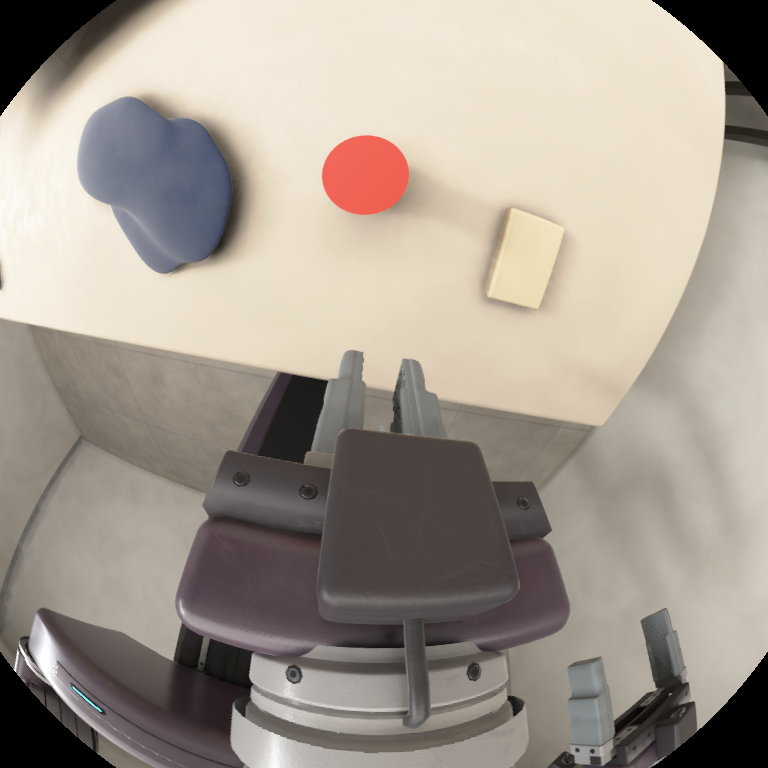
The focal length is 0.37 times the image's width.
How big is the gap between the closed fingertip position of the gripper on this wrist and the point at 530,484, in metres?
0.101

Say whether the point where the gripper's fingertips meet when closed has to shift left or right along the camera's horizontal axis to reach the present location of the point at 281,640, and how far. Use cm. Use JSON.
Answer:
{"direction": "left", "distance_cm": 1.6}

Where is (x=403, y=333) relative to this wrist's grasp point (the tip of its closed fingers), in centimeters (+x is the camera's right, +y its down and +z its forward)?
(2.3, -4.8, 13.3)

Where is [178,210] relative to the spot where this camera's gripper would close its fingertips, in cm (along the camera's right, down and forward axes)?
(-19.0, -15.9, 2.1)

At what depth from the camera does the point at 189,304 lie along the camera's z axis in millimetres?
271

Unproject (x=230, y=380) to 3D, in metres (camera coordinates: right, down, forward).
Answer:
(-0.797, -0.018, 1.317)

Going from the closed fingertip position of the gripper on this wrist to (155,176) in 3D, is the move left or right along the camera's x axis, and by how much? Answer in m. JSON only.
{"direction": "left", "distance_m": 0.218}

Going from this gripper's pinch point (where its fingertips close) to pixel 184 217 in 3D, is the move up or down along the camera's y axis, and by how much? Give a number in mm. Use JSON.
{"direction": "up", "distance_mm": 151}

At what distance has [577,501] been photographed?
56.06 inches

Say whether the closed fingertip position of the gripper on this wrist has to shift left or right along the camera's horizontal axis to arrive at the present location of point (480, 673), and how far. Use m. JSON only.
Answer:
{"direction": "right", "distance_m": 0.021}

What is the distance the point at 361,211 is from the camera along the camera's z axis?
0.488 ft

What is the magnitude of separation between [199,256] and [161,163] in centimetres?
11.3

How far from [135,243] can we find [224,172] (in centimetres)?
16.0

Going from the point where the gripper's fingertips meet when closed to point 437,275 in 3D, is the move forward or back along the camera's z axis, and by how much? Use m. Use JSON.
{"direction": "forward", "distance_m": 0.093}

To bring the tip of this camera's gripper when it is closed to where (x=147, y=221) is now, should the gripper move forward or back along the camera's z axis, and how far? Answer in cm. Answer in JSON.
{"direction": "forward", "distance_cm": 2.6}

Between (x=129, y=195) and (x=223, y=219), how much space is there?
0.140 m

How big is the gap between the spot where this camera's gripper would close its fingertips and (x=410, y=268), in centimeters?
14.0

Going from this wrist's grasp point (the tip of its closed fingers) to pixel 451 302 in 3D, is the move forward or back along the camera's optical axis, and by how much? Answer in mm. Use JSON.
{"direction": "forward", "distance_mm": 109}

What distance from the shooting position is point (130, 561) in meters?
1.378

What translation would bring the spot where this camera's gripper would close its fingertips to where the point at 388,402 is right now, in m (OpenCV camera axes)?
(0.025, 0.094, 1.204)
